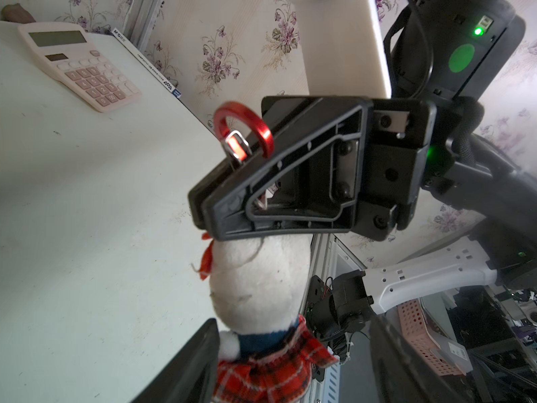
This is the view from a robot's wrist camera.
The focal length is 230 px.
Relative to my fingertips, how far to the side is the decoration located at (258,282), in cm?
left by 1.6
